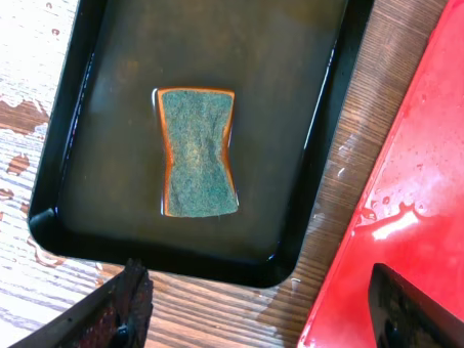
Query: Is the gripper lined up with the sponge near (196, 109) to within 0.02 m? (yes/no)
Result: No.
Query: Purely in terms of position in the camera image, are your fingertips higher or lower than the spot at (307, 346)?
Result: Higher.
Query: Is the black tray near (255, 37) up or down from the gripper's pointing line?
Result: up
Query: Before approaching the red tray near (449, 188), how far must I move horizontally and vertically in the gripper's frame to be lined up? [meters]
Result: 0.186 to the right and 0.092 down
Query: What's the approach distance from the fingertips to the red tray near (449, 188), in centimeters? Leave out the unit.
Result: 21.2
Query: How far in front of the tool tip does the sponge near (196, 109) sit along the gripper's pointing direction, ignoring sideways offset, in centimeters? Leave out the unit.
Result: 15.2
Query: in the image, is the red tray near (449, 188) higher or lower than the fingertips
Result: Higher.
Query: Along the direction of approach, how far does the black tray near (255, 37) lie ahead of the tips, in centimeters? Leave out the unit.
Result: 20.7
